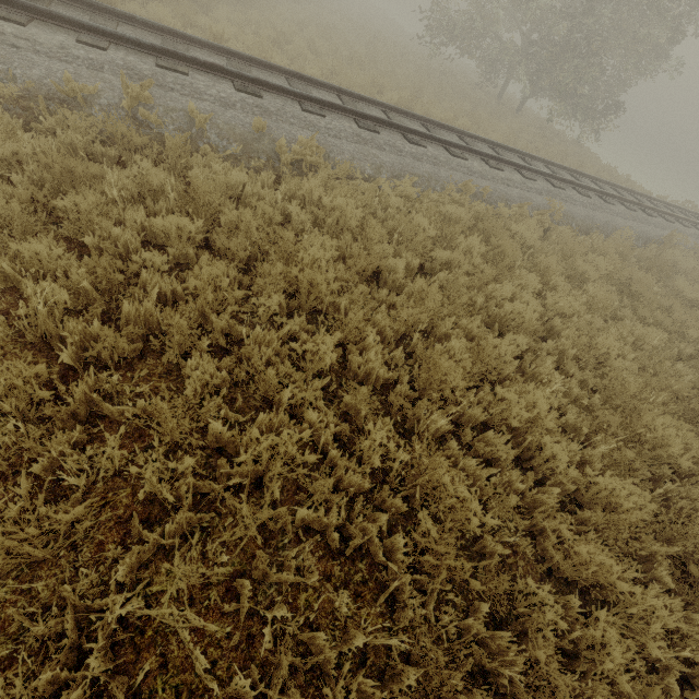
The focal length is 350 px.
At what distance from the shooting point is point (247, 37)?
10852mm

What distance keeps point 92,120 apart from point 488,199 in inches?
324

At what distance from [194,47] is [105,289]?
25.0ft

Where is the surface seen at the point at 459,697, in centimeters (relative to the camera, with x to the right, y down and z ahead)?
(74, 233, 234)

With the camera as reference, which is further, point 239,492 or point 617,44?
point 617,44

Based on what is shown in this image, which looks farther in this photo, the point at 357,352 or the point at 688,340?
the point at 688,340

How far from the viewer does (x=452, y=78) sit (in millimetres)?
21406

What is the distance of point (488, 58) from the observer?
824 inches

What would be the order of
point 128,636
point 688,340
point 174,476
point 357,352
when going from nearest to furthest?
1. point 128,636
2. point 174,476
3. point 357,352
4. point 688,340

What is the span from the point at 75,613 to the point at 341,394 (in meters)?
2.61

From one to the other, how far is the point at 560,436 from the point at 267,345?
3666 mm

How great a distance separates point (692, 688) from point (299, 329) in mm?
5037

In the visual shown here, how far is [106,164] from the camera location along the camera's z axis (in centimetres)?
517

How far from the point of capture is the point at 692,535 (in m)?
3.74

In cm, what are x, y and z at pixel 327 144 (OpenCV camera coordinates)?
(-46, -422, 720)

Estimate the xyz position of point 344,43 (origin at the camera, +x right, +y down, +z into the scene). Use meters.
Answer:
(-0.25, -15.34, 17.50)

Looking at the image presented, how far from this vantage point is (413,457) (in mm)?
3396

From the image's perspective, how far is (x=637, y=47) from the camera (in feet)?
51.1

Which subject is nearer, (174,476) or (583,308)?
(174,476)

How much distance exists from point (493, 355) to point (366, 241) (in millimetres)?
2543

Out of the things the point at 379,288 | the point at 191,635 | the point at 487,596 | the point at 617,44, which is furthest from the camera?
the point at 617,44

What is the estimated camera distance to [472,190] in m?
8.29

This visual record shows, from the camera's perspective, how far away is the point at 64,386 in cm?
285
